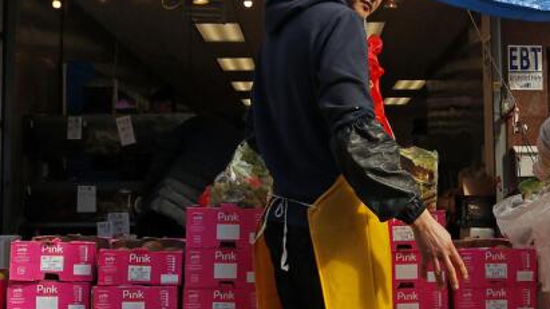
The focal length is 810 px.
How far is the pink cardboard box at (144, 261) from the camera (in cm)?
343.9
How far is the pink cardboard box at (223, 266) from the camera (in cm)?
345.5
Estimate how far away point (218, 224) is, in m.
3.477
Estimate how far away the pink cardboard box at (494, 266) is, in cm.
340.8
